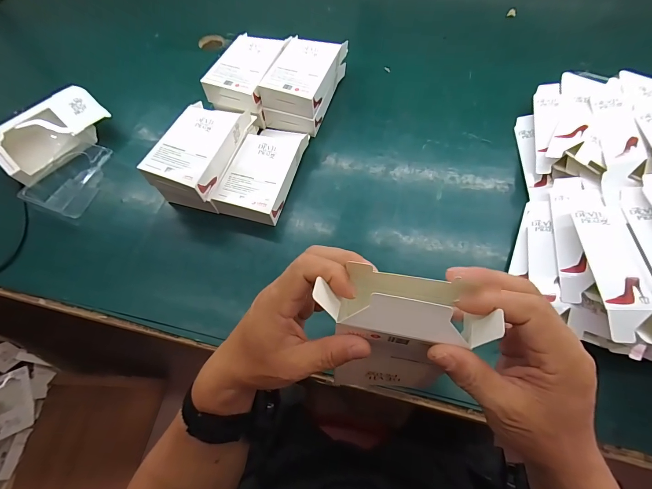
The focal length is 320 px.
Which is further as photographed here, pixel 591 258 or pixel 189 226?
pixel 189 226

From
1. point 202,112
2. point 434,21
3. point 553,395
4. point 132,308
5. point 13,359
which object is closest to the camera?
point 553,395

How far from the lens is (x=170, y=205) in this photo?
53.0cm

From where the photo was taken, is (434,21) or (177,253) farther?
(434,21)

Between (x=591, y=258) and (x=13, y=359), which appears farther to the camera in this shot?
(x=13, y=359)

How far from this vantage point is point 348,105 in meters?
0.60

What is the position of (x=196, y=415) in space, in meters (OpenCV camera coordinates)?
(-0.108, 0.143, 0.268)

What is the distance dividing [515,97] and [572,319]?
424 millimetres

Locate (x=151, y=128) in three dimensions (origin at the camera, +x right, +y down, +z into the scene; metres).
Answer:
(-0.330, -0.219, 0.605)

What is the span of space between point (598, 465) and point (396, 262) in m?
0.28

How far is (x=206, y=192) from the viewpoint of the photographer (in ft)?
1.54

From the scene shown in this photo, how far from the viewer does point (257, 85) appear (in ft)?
1.72

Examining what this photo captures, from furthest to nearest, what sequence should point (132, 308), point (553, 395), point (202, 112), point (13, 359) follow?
1. point (13, 359)
2. point (202, 112)
3. point (132, 308)
4. point (553, 395)

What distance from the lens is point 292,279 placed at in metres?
0.23

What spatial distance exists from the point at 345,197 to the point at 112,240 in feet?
1.20

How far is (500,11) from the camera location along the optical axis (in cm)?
69.7

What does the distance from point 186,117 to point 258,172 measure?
0.14m

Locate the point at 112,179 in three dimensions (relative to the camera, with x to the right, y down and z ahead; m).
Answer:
(-0.368, -0.113, 0.552)

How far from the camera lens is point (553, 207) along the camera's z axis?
43.6cm

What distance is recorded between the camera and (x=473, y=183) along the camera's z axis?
20.13 inches

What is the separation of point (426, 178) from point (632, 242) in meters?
0.27

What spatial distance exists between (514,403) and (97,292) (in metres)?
0.51

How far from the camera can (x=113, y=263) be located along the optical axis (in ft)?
1.53
